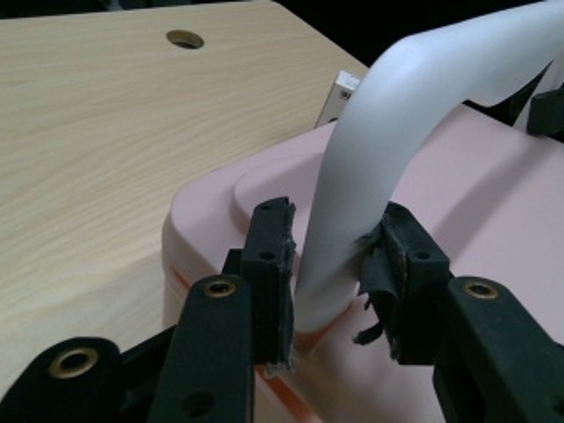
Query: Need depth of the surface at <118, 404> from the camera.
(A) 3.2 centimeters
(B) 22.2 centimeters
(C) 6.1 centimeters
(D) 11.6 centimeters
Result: C
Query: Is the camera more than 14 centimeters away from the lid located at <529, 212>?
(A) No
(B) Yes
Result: B
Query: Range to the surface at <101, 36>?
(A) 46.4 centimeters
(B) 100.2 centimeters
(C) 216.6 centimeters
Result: A
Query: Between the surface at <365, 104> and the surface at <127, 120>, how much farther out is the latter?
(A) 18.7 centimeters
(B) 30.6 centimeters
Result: B
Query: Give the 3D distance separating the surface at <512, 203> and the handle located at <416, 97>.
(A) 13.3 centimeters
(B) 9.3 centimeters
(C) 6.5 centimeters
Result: A
